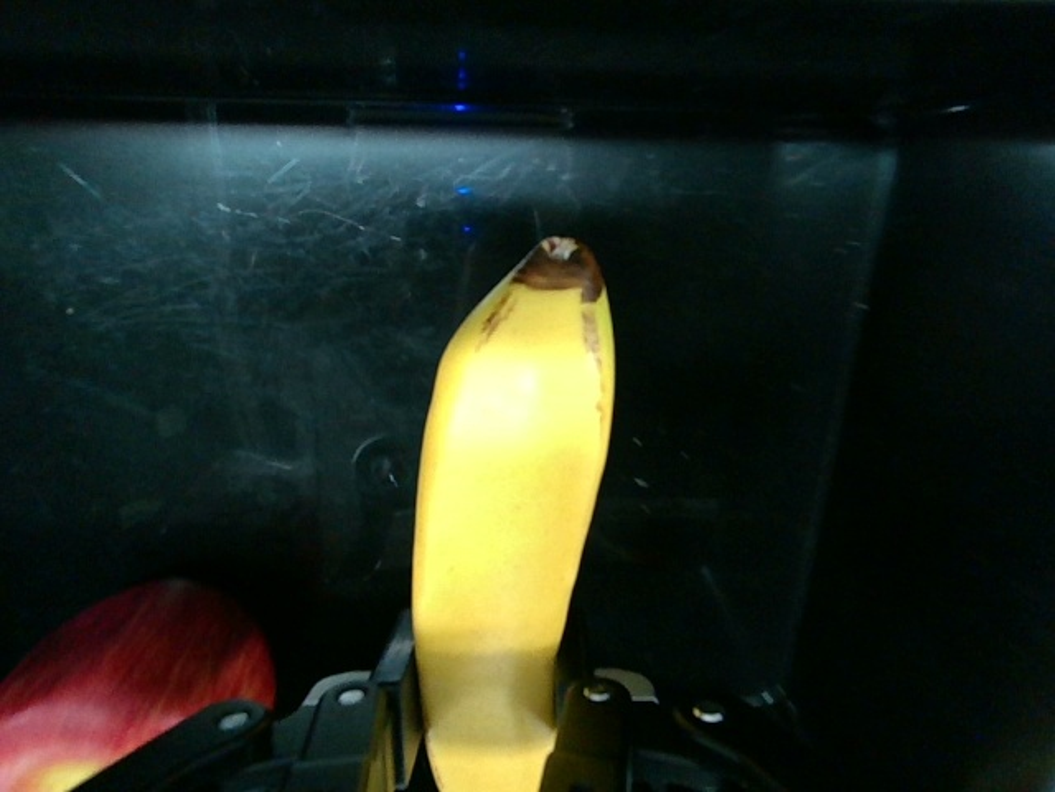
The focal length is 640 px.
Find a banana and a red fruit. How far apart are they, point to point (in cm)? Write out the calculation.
Banana: pixel (515, 449), depth ≈ 11.3 cm
Red fruit: pixel (162, 650), depth ≈ 17.5 cm
Difference in the image plane ≈ 11.6 cm
Depth difference = 17.5 - 11.3 = 6.2 cm
Straight-line distance = √(difference in the image plane² + depth difference²) = √(11.6² + 6.2²) = 13.2 cm
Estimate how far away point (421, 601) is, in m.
0.130
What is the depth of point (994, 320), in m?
0.160
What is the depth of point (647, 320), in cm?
19.6
